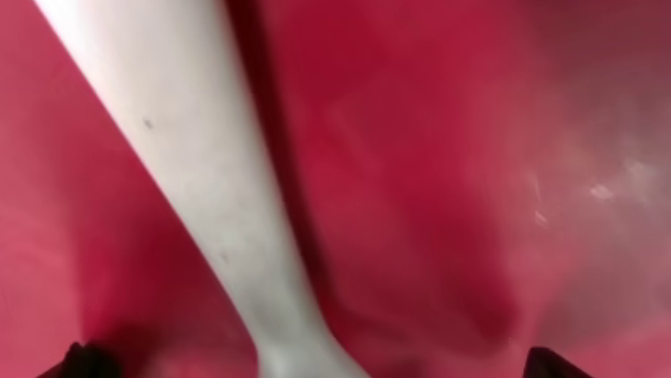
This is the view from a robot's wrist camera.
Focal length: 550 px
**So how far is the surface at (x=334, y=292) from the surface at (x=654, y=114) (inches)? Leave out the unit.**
2.1

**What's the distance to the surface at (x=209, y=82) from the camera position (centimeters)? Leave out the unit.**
6.6

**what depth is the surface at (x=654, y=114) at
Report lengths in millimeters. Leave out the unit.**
78

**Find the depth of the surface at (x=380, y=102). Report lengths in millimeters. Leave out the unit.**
73

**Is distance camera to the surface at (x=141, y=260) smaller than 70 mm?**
no

